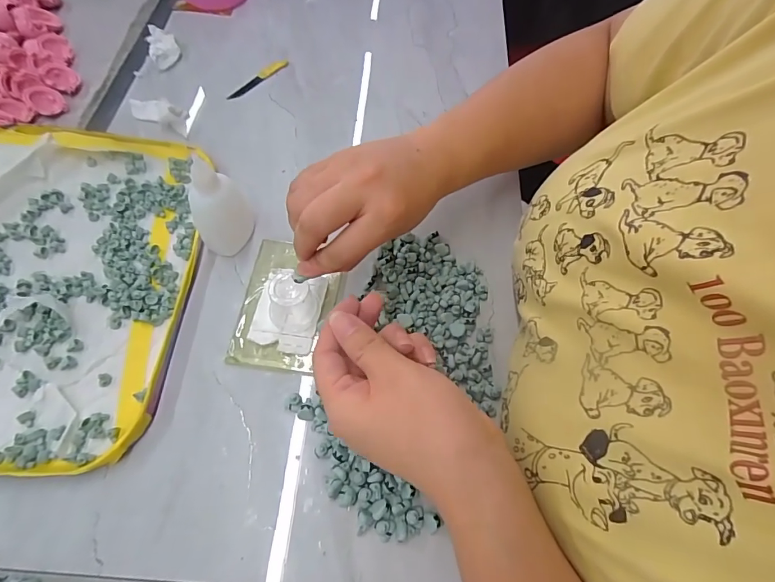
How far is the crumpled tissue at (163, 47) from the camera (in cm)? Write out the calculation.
Edge pixels: (149, 24), (170, 67)
Actual size across the view ≈ 5.2 cm
Apparent size = √((170 - 149)² + (67 - 24)²) = 48 px
Focal length ≈ 410 px
Distance = focal length × actual size / apparent size = 410 × 5.2 / 48 = 44.4 cm
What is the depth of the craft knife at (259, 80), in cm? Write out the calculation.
Edge pixels: (227, 99), (286, 60)
Actual size across the view ≈ 7.5 cm
Apparent size = √((286 - 227)² + (99 - 60)²) = 71 px
Distance = focal length × actual size / apparent size = 410 × 7.5 / 71 = 43.3 cm
